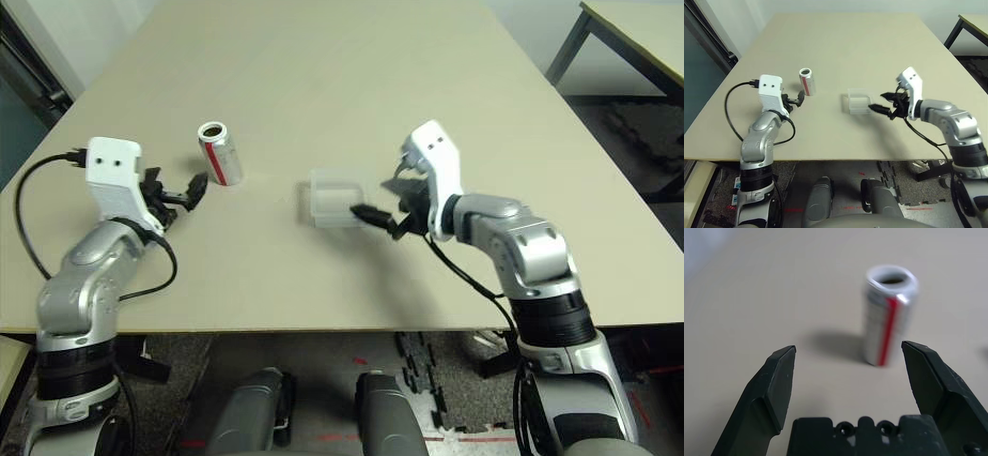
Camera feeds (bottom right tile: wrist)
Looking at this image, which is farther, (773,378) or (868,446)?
(773,378)

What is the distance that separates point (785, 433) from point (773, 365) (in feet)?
0.43

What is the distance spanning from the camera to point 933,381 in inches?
3.39

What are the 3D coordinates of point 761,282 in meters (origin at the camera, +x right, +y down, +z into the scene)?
(-0.147, -0.121, 0.366)

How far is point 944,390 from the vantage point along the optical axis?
77 millimetres

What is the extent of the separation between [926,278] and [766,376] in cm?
35.1

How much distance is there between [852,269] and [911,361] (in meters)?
0.31

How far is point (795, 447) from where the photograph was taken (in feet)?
0.19

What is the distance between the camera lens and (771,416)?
82 mm

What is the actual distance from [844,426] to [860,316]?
0.805 feet

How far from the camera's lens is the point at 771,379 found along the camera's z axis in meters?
0.08

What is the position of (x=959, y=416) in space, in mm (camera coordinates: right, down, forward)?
(49, 29, 74)

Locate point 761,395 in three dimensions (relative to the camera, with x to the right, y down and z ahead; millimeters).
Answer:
(-31, 21, 76)

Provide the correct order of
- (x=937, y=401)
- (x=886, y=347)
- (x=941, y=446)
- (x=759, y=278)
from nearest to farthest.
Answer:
(x=941, y=446) → (x=937, y=401) → (x=886, y=347) → (x=759, y=278)

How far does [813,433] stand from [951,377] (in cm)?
6.3

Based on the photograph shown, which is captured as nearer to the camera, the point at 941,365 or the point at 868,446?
the point at 868,446

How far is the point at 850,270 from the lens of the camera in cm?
37.1

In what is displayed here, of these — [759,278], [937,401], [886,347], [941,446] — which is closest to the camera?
[941,446]

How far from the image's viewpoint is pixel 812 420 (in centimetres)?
6.6

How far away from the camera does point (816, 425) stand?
0.06 m

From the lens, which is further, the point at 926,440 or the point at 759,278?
the point at 759,278

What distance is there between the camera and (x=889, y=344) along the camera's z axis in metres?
0.20
